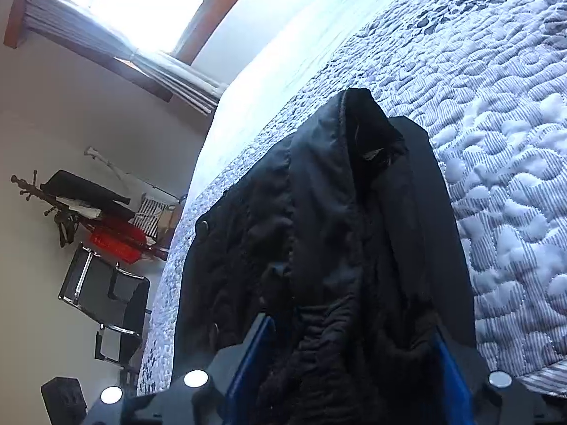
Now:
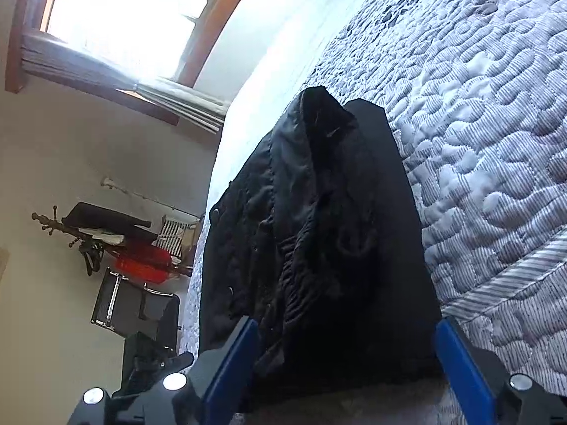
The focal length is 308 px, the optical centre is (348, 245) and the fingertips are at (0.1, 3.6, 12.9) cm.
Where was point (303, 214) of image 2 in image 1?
[340, 281]
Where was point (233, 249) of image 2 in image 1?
[224, 280]
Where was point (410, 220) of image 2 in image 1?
[459, 286]
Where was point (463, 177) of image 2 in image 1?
[529, 247]
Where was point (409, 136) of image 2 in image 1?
[459, 176]
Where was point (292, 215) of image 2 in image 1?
[322, 276]
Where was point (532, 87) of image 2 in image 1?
out of view
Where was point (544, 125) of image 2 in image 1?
out of view
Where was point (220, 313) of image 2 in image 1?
[203, 349]
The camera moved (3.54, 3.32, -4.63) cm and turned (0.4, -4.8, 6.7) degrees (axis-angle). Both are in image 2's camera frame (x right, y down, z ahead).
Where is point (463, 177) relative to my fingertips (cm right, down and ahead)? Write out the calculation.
Same point in image 1: (529, 247)
Lens distortion: too large to triangulate
Depth: about 18.2 cm
Right of the camera: about 7.3 cm
Down from the camera: about -4.3 cm
From the fingertips = (right, down, depth) - fingertips = (7.3, -4.3, 18.2) - (0.1, 3.6, 12.9) = (7.2, -7.9, 5.3) cm
Is that point where the fingertips would close? no
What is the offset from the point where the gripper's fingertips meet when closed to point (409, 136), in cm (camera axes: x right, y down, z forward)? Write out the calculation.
Same point in image 1: (459, 176)
Lens distortion: small
With the camera's turn undone = (459, 176) rotated by (-0.4, 4.8, -6.7) degrees = (480, 162)
Parallax in x = 480 - 409 = 71 px
Pixels from centre = 480 - 348 = 132 px
Depth = (focal length * move right - pixels from centre * move ahead) / parallax = (308 * 3.54 - 132 * (-4.63)) / 71 = (1090.32 - (-611.16)) / 71 = 1701.48 / 71 = 24.0 cm
Right of the camera: about 5.1 cm
Down from the camera: about -8.9 cm
From the fingertips = (right, down, depth) - fingertips = (5.1, -8.9, 24.0) - (0.1, 3.6, 12.9) = (5.0, -12.5, 11.1) cm
Is that point where the fingertips would close? no
